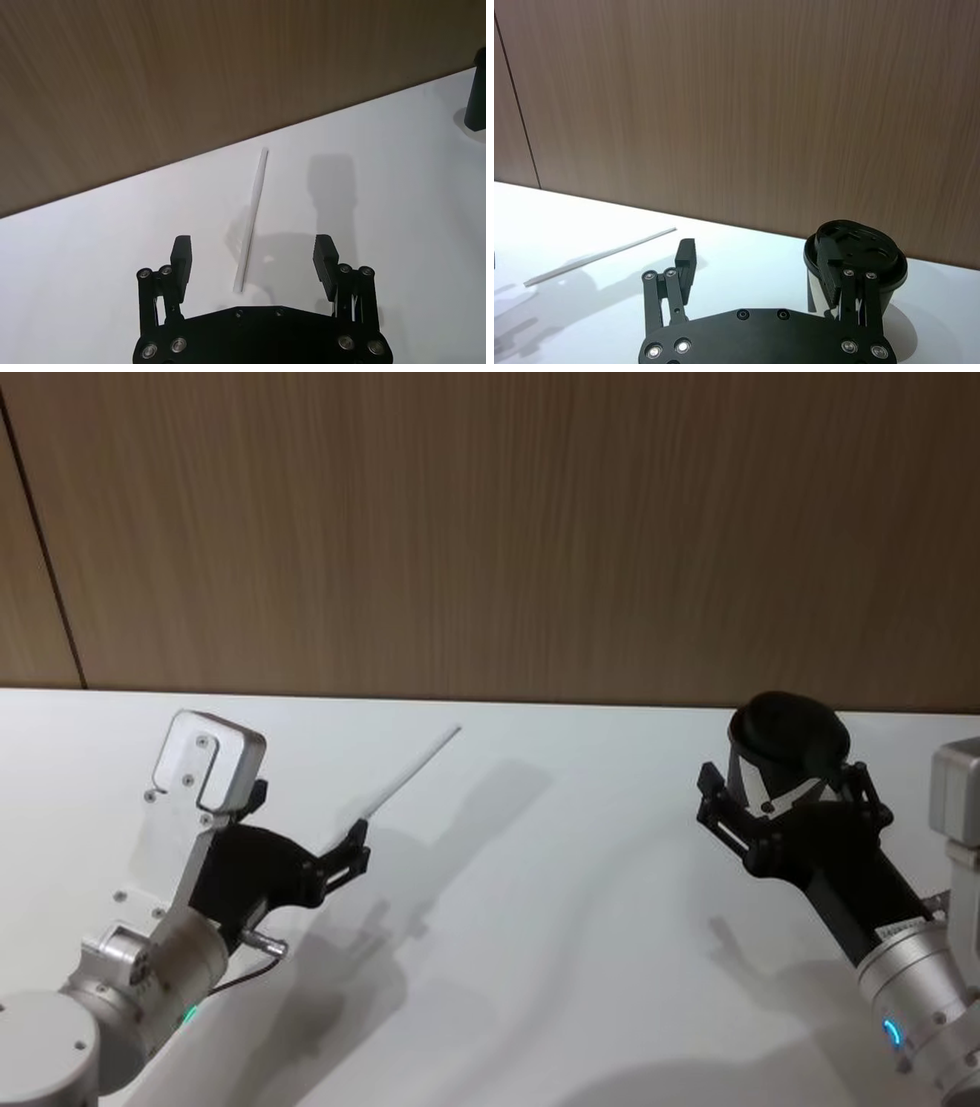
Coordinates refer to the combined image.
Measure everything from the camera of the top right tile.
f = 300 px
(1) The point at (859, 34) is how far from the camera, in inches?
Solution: 13.8 inches
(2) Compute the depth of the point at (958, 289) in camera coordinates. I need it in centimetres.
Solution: 37.5 centimetres
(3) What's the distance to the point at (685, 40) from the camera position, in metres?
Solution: 0.417 metres
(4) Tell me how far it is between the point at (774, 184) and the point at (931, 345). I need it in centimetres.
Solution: 26.7 centimetres
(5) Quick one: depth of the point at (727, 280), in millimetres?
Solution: 380 millimetres
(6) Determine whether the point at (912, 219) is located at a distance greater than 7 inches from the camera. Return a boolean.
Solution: True
